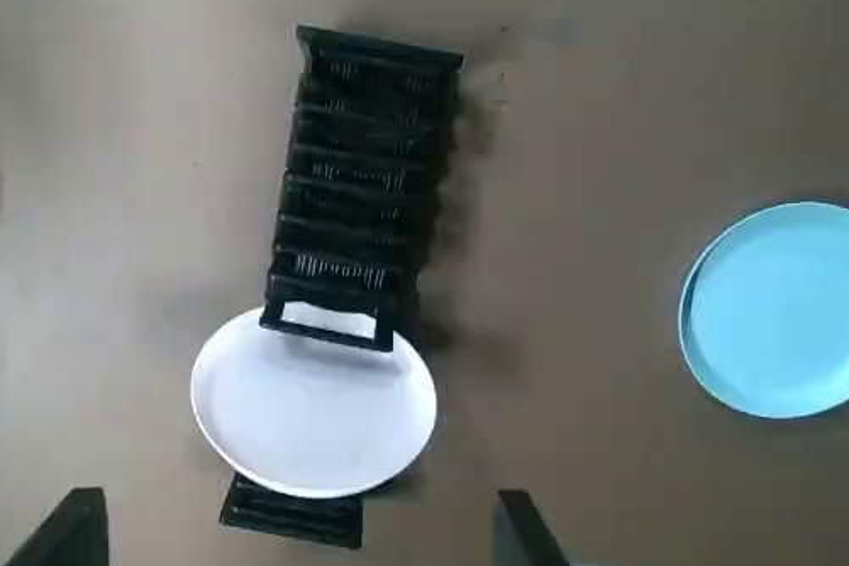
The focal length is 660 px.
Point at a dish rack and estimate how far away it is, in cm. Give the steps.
Position in the image: (375, 105)
Edge pixels: (283, 181), (437, 201)
Size in the image = √((437 - 283)² + (201 - 181)²) = 155 px
True size ≈ 13.1 cm
Distance = focal length × true size / size in the image = 660 × 13.1 / 155 = 55.8 cm
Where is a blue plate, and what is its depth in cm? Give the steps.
Position in the image: (782, 297)
Edge pixels: (780, 205), (780, 417)
Size in the image = 417 - 205 = 212 px
True size ≈ 18.6 cm
Distance = focal length × true size / size in the image = 660 × 18.6 / 212 = 57.9 cm
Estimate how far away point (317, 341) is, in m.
0.557
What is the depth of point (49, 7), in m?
0.546
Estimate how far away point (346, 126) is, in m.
0.515
